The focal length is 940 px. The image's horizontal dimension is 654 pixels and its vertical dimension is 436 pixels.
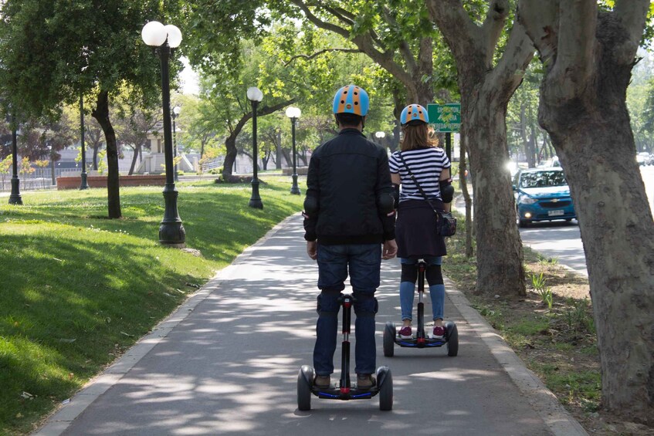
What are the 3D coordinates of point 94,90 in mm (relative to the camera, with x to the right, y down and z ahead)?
(-5383, -2951, 21750)

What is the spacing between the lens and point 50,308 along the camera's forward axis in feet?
29.1

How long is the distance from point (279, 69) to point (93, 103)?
89.9ft

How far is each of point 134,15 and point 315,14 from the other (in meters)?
8.38

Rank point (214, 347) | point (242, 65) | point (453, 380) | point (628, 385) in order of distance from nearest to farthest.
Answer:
point (628, 385) → point (453, 380) → point (214, 347) → point (242, 65)

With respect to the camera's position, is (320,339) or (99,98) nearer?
(320,339)

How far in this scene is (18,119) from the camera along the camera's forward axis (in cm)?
2273

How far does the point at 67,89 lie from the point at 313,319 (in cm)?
1269

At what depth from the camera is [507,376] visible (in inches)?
283

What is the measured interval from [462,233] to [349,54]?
479 inches

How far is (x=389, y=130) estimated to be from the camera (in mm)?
72688

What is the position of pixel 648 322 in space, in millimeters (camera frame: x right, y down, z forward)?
(1962, 641, 5734)

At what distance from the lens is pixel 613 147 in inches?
240

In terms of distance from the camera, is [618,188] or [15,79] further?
[15,79]

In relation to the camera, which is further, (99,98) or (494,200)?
(99,98)

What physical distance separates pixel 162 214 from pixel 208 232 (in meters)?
2.85

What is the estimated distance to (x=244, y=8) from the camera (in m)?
21.1

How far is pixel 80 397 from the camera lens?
6.68 metres

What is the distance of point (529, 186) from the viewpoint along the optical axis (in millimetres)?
27312

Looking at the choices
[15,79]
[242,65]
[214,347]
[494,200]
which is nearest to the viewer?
[214,347]

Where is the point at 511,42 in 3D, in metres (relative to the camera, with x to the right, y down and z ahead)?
(2.21, -2.10, 11.23)

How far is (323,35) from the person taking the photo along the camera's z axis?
34.4m

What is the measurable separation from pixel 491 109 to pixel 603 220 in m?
5.76
